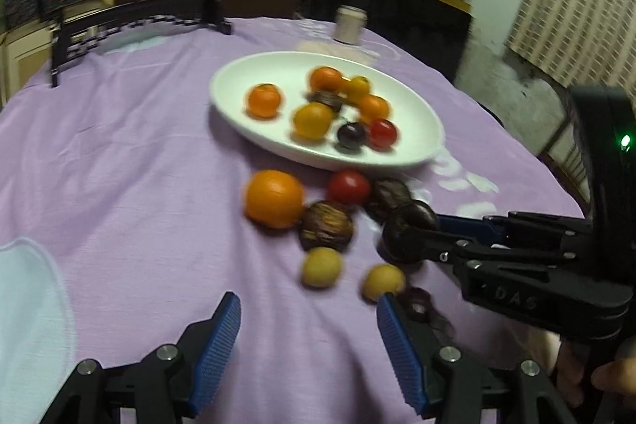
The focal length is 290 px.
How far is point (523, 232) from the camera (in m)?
0.152
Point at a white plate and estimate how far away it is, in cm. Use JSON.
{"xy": [285, 69], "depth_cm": 34.8}
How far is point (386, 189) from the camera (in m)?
0.215
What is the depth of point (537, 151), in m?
1.122
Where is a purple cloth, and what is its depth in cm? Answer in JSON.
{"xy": [91, 228], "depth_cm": 16.2}
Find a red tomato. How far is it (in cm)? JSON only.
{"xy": [348, 186], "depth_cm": 20.8}
